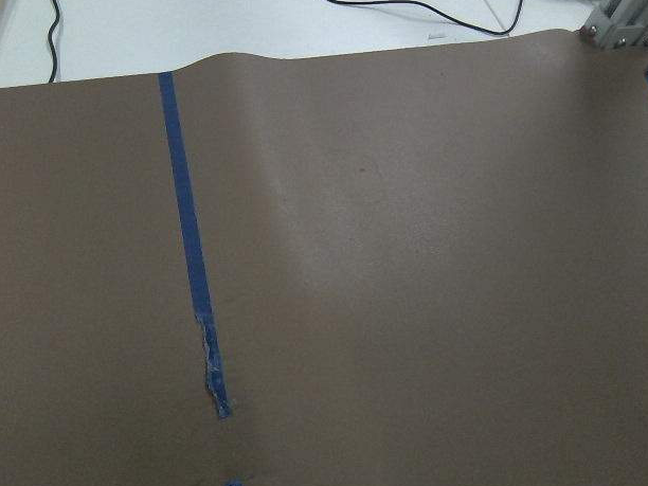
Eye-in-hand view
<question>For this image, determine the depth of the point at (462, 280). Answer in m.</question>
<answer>Roughly 0.307 m</answer>
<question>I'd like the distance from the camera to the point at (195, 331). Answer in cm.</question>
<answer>Roughly 27.3 cm</answer>
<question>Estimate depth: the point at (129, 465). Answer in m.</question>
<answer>Roughly 0.236 m</answer>
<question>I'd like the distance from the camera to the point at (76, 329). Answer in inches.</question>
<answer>Roughly 10.5 in</answer>
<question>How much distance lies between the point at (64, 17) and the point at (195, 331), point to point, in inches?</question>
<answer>Roughly 18.0 in</answer>
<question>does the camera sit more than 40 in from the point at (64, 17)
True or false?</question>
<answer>False</answer>
